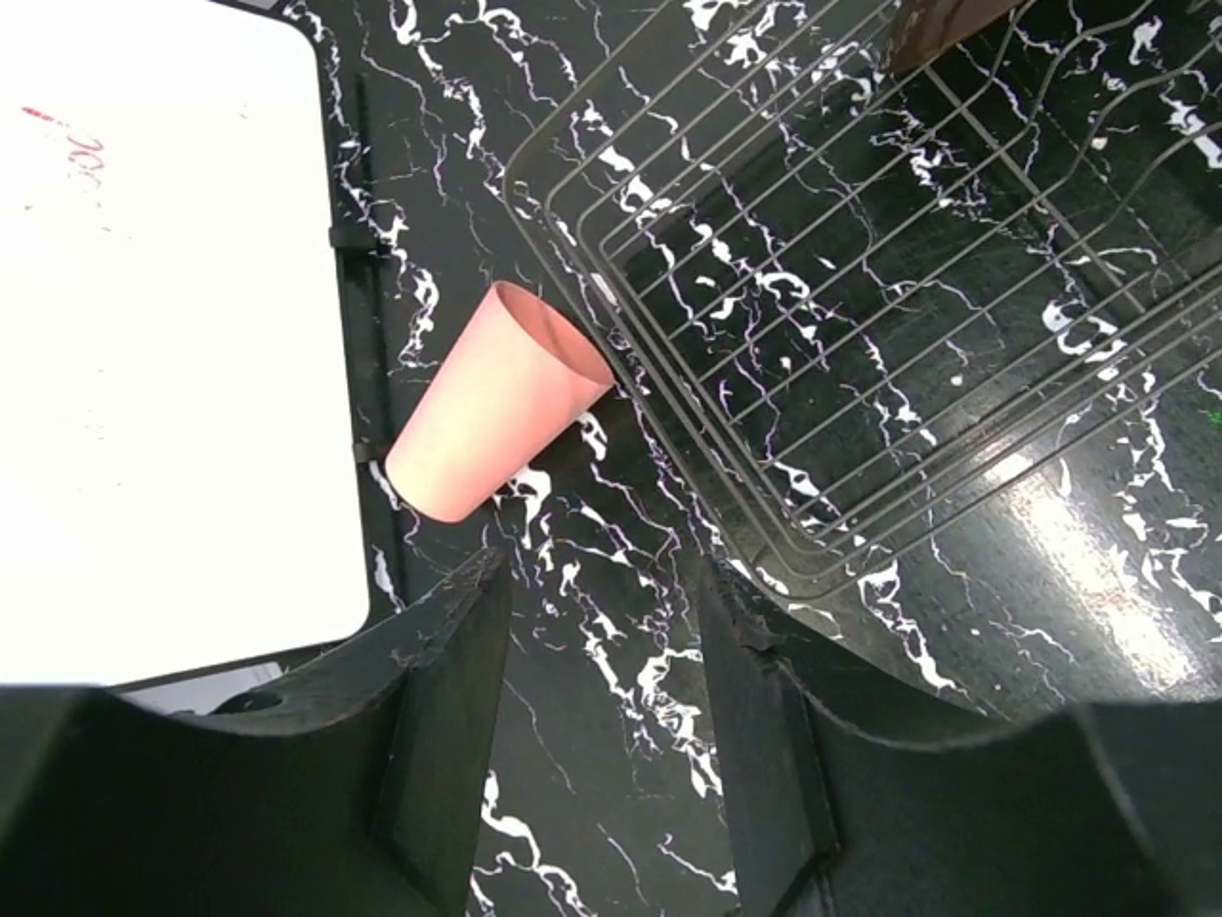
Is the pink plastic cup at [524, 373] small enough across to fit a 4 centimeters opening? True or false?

false

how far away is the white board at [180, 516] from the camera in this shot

42.1 centimeters

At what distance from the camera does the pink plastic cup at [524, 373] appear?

38.9 centimeters

